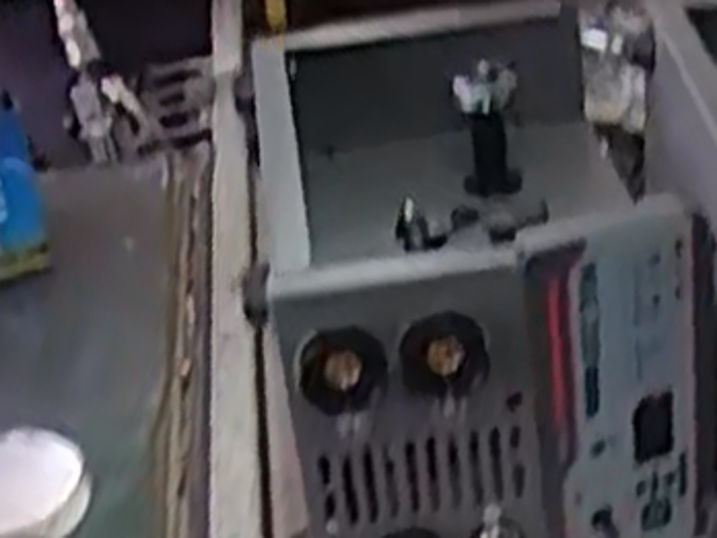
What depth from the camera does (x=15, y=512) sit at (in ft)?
2.41

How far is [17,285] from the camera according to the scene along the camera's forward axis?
3.175 ft

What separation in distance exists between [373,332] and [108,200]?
0.50 m

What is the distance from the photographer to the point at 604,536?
2.104 ft

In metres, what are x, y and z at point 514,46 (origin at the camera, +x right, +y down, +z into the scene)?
(0.082, -0.118, 0.843)

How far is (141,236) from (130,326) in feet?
0.32

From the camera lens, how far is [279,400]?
0.83m

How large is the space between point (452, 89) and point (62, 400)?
0.26 meters

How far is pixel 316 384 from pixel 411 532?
0.266 ft

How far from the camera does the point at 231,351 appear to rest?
86.5cm

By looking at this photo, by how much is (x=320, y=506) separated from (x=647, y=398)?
0.14 m

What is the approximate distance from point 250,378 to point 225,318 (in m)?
0.06

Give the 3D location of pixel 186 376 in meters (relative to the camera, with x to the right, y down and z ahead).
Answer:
(-0.090, 0.056, 0.853)

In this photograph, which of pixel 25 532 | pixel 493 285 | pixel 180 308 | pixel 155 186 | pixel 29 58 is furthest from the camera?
pixel 29 58

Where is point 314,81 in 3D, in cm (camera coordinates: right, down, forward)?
(-2.2, -9.4, 81.5)

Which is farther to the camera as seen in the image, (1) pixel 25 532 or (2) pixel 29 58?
(2) pixel 29 58

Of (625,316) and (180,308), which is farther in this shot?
(180,308)

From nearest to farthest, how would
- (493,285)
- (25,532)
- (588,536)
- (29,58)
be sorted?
(493,285), (588,536), (25,532), (29,58)

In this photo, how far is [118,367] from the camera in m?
0.89

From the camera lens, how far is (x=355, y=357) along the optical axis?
1.936ft

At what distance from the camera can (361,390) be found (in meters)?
0.58

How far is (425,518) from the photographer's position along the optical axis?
62.9cm

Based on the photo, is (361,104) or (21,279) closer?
(361,104)
